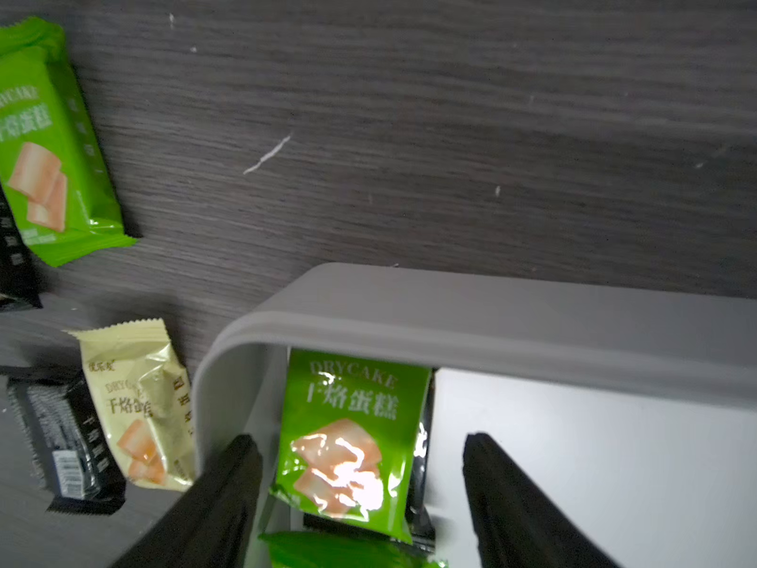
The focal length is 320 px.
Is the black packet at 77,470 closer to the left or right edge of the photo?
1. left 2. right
1
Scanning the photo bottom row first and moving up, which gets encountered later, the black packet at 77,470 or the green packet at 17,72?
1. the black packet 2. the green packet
2
